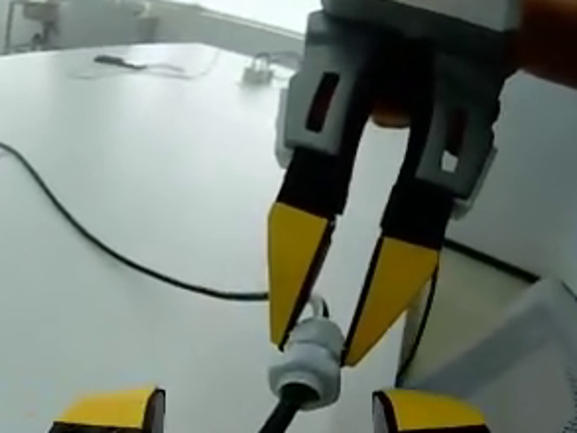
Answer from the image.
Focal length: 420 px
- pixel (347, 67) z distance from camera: 6 inches
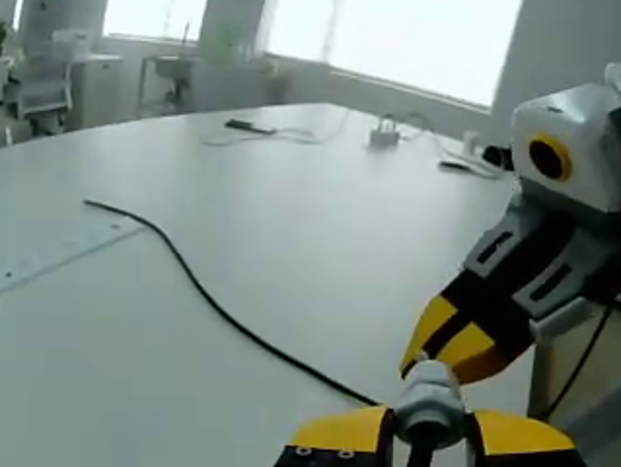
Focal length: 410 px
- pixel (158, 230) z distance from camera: 24 inches
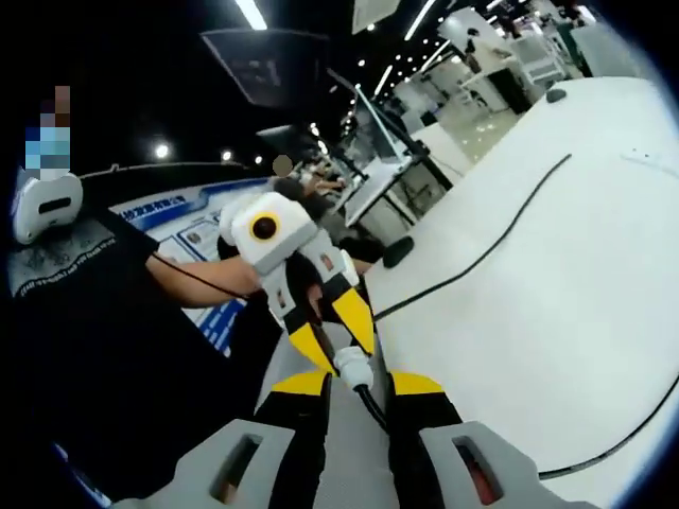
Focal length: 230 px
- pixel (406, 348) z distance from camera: 13 inches
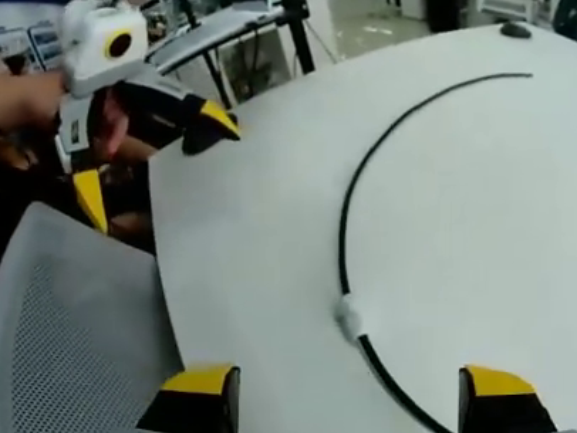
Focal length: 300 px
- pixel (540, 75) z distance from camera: 15 inches
